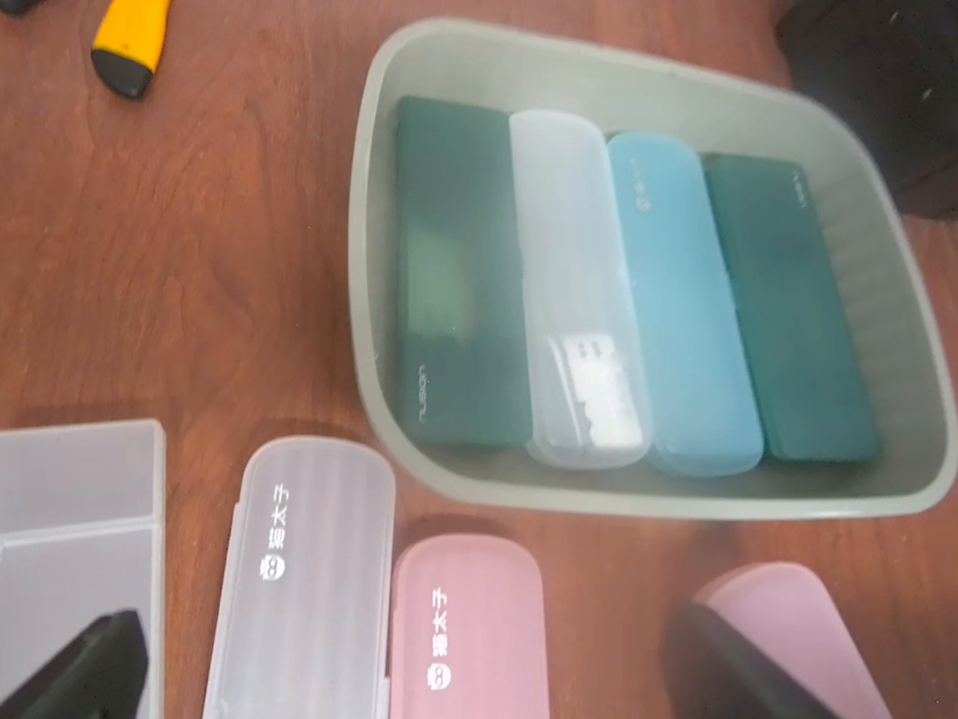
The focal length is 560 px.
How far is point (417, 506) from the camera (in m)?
0.295
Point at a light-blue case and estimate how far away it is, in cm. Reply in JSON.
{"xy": [701, 391], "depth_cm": 33.3}
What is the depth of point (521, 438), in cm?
28.8
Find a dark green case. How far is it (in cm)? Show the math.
Position in the image: (818, 422)
Endpoints: (759, 159), (826, 461)
Size in the image = sqrt((826 - 759)^2 + (461 - 159)^2) = 309 px
Actual size ≈ 19.2 cm
Distance from the camera = focal length * actual size / size in the image = 560 * 19.2 / 309 = 34.8 cm
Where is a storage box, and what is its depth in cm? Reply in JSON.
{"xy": [451, 60], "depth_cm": 34.5}
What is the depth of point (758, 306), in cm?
35.4
